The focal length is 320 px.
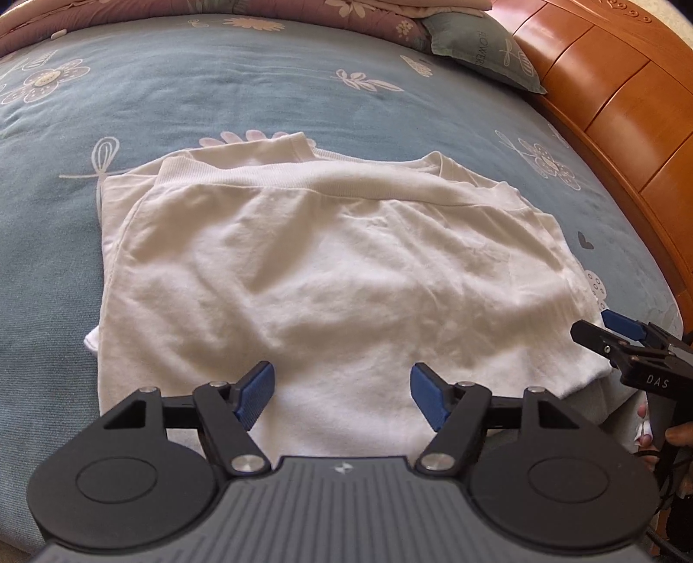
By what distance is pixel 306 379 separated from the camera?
0.163m

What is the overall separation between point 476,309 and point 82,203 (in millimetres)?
302

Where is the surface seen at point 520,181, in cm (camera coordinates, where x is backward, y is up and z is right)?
(-40.0, 16.2, 25.9)

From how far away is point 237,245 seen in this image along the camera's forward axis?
0.182 meters

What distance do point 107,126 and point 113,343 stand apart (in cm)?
25.3

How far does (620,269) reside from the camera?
0.382 m

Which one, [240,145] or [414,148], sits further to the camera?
[414,148]

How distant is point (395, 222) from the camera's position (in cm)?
23.2

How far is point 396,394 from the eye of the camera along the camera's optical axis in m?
0.172

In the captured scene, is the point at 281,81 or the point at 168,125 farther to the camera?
the point at 281,81

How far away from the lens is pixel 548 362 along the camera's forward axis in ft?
0.747

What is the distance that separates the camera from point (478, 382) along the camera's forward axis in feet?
0.637

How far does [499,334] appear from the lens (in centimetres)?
21.4

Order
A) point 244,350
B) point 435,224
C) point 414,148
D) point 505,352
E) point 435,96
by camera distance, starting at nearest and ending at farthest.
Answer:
point 244,350 → point 505,352 → point 435,224 → point 414,148 → point 435,96

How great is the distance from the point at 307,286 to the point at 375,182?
114 millimetres

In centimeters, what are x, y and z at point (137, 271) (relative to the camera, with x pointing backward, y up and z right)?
(-14.9, 1.1, -11.0)

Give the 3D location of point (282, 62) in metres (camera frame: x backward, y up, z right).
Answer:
(-0.414, 0.367, -0.097)

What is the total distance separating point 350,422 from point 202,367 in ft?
0.262

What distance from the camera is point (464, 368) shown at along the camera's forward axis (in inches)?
7.75

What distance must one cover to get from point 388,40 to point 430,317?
93.4cm

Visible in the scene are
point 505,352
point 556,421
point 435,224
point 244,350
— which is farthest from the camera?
point 435,224

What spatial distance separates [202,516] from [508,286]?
259mm

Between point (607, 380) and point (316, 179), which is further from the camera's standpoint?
point (607, 380)
